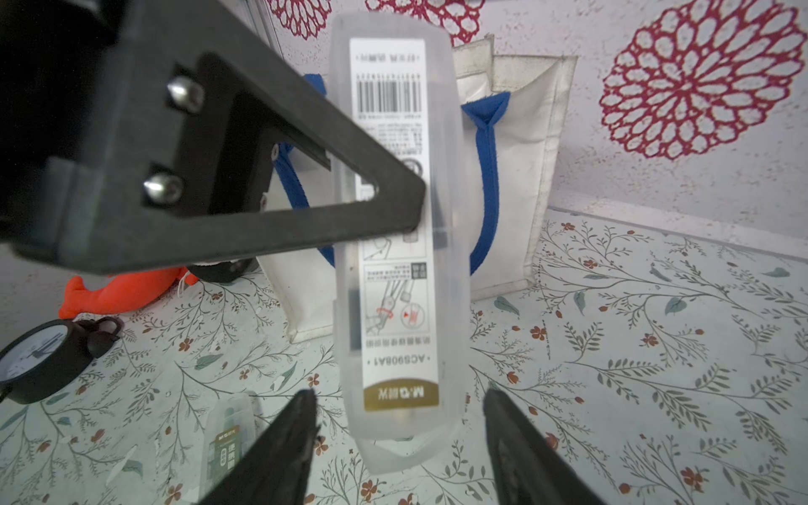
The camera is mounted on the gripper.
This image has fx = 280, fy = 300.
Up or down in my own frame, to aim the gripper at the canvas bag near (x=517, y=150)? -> up
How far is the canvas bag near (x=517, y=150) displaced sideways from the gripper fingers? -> 110 mm right
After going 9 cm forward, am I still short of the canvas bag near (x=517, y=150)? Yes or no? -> yes
